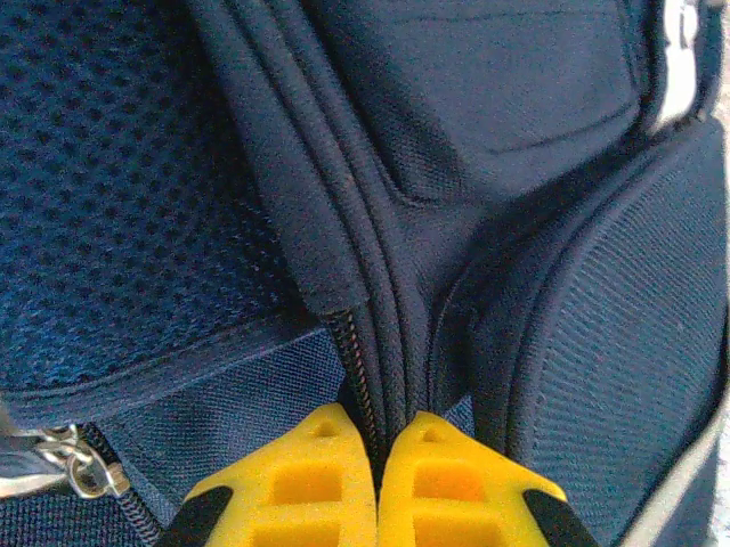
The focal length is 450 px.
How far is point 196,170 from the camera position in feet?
0.28

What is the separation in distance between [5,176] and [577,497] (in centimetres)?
14.6

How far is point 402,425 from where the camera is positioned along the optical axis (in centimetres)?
8.2

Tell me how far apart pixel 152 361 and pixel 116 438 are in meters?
0.04

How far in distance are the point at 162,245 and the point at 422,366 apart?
2.17 inches

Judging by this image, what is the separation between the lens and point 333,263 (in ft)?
0.25

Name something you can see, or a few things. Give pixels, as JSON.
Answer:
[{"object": "student bag", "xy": [513, 114]}]

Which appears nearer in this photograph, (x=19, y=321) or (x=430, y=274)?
(x=19, y=321)

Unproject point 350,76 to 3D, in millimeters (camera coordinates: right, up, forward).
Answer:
(-4, 36, 82)

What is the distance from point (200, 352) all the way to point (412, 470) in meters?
0.05

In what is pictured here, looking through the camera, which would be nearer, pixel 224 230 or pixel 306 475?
pixel 306 475

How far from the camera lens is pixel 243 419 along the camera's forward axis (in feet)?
0.41

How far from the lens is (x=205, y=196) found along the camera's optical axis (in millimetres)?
89

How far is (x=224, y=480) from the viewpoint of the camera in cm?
6.5

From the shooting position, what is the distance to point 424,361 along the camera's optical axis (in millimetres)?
88

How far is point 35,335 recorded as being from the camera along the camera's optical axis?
0.08 m

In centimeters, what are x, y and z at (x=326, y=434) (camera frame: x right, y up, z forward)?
(-0.8, -2.9, 8.1)
